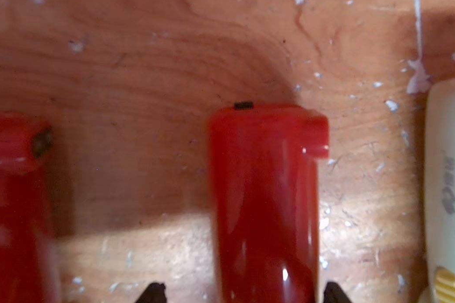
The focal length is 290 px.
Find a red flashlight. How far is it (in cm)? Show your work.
Pixel: (263, 222)
Endpoints: (215, 253), (318, 250)
Apparent size = sqrt((318 - 215)^2 + (253 - 250)^2) = 103 px
Actual size ≈ 3.2 cm
Depth = focal length * actual size / apparent size = 290 * 3.2 / 103 = 9.0 cm
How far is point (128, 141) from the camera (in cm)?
10.8
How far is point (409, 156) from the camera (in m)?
0.125
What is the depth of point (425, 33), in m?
0.115
